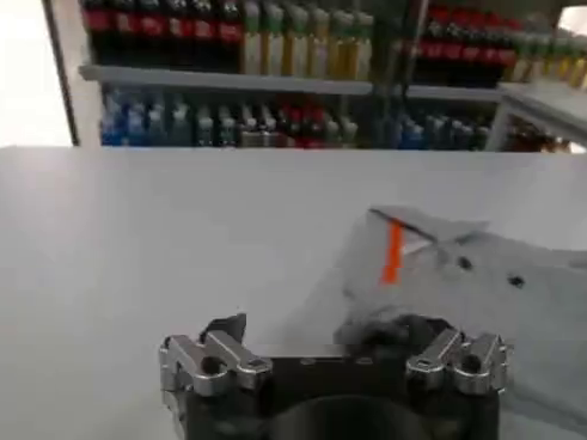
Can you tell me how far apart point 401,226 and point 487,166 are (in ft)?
0.974

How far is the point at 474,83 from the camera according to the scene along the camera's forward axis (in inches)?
56.25

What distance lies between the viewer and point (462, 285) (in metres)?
0.317

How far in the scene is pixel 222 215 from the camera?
41.0 cm

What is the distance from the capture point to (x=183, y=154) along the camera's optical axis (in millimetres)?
527

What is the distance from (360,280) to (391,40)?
3.578 ft

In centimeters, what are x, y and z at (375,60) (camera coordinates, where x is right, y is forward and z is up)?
(27.4, 130.1, 52.7)

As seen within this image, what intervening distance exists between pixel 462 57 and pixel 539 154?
831 millimetres

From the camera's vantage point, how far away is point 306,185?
0.487 meters

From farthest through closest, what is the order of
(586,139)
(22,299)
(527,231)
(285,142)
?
1. (285,142)
2. (586,139)
3. (527,231)
4. (22,299)

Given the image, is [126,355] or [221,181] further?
[221,181]

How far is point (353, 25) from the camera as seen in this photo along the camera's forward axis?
1.238m

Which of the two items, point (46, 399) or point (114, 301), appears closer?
point (46, 399)

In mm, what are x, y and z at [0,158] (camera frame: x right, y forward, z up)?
(-342, 468, 72)

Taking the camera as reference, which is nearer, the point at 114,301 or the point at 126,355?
the point at 126,355

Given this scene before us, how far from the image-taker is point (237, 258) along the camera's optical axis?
0.353m

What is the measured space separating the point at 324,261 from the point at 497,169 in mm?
391

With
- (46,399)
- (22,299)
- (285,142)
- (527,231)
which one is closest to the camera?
(46,399)

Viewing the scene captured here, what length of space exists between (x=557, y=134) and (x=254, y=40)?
3.030ft

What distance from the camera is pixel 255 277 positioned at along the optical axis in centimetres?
33.3

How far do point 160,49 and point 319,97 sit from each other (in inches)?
23.08

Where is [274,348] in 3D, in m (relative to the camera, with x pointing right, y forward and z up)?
(-0.013, 0.273, -0.089)

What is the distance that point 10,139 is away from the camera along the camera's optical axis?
179.2cm
